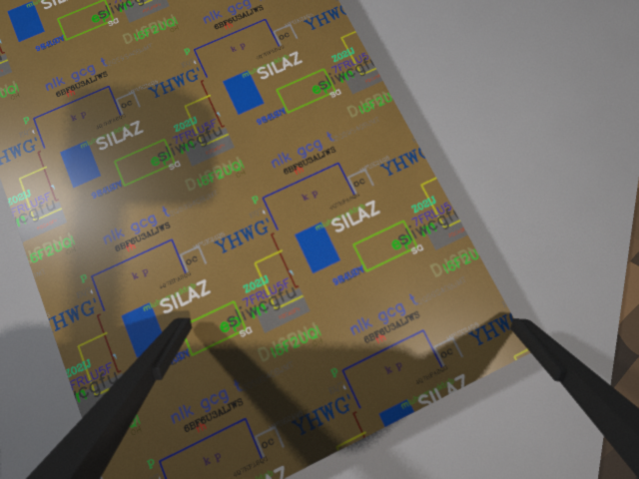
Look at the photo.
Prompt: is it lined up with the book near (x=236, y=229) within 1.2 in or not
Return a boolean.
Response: False

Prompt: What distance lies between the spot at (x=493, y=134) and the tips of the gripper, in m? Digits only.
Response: 0.101

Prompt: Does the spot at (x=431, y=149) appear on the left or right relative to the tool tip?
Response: right

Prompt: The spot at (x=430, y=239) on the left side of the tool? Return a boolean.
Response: False

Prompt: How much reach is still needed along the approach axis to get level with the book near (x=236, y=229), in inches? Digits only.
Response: 0.8

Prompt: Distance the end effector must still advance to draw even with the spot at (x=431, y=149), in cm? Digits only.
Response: 5.1

